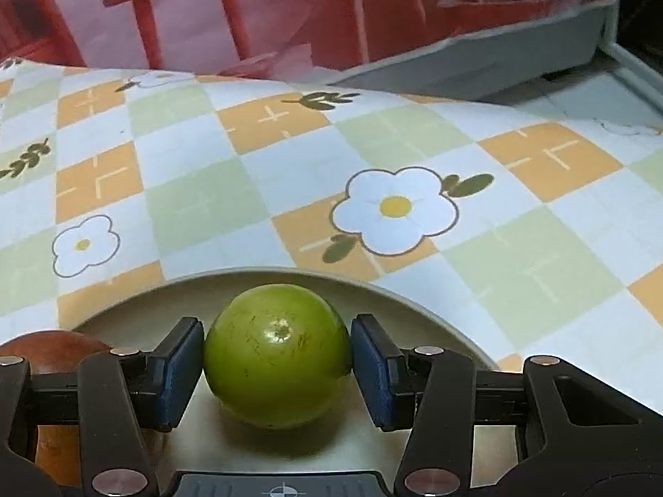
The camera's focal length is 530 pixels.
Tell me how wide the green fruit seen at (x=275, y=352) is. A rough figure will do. The physical width of the green fruit seen at (x=275, y=352) comes out to 4cm.
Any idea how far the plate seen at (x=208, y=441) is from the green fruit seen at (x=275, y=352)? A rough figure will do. The estimated distance from the green fruit seen at (x=275, y=352) to the plate seen at (x=208, y=441) is 6cm.
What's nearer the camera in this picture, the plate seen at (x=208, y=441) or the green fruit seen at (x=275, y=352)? From the camera's viewpoint, the closer of the plate seen at (x=208, y=441) and the green fruit seen at (x=275, y=352) is the green fruit.
